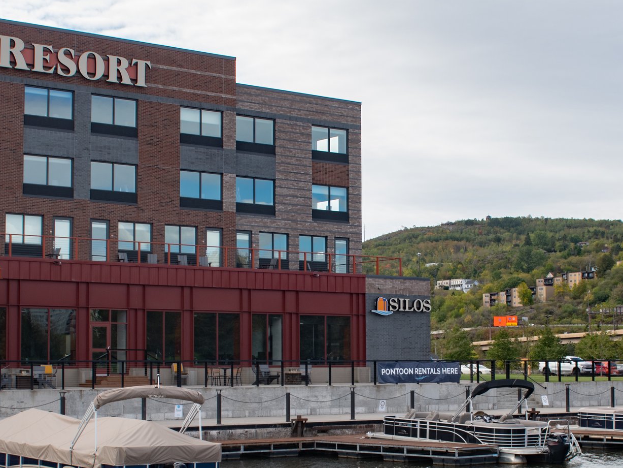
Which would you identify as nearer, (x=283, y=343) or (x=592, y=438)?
(x=592, y=438)

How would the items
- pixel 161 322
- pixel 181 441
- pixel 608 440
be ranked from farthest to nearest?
pixel 161 322 → pixel 608 440 → pixel 181 441

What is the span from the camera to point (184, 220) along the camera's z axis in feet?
172

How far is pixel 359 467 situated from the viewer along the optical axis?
3312cm

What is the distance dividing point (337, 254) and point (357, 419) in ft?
54.4

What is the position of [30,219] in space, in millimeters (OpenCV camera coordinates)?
(-13147, -632, 48867)

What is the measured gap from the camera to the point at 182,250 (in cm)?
5187

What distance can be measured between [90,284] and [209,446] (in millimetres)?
23724

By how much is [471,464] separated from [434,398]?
11521mm

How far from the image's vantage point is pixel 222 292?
49.7 m

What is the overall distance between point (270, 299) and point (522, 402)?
15351 millimetres

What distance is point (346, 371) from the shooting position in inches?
1995

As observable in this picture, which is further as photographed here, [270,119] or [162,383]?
[270,119]

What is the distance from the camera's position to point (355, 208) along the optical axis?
5746cm

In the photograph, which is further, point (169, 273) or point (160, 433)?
point (169, 273)

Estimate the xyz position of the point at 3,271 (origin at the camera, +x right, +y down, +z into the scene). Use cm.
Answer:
(-1338, 165, 4530)

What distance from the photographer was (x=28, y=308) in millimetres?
45626

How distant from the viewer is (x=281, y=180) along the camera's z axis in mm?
55588

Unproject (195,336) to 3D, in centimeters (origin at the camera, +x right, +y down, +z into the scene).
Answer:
(-550, 489, 4874)

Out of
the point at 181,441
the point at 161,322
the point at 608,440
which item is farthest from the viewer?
the point at 161,322

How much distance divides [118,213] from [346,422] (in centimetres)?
1797

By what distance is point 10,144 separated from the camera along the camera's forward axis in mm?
48799

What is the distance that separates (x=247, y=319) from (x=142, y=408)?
13.2 metres
